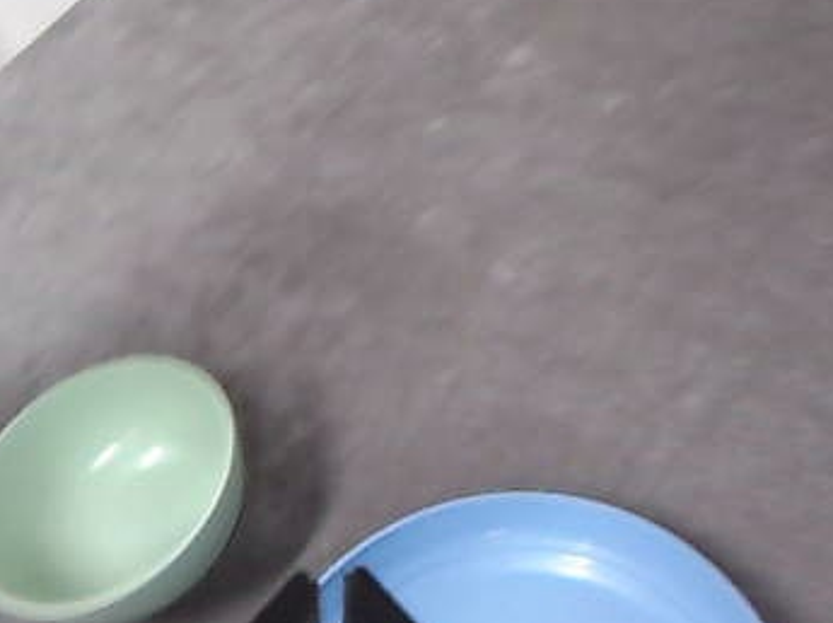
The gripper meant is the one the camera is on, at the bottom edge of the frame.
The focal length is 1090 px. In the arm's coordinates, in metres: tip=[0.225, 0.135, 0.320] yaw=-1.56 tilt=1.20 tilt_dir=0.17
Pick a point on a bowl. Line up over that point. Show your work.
Bowl: at (102, 486)
Spot straight below the gripper: below the picture
Offset right in the picture ≈ -0.218 m
Offset up in the picture ≈ 0.271 m
Picture right, in the arm's axes = (cos(yaw), sin(yaw)) = (cos(-1.56), sin(-1.56)) = (0.011, -1.000)
Picture up, in the arm's axes = (-sin(yaw), cos(yaw)) = (1.000, 0.011)
Move = offset right * picture right + offset up * picture up = -0.218 * (0.011, -1.000) + 0.271 * (1.000, 0.011) = (0.269, 0.221) m
Goal = tip + move = (0.225, 0.135) + (0.269, 0.221) = (0.494, 0.356) m
Length of the move = sqrt(0.269^2 + 0.221^2) = 0.348 m
Already lined up (within 0.02 m)? 0.348 >= 0.02, so no
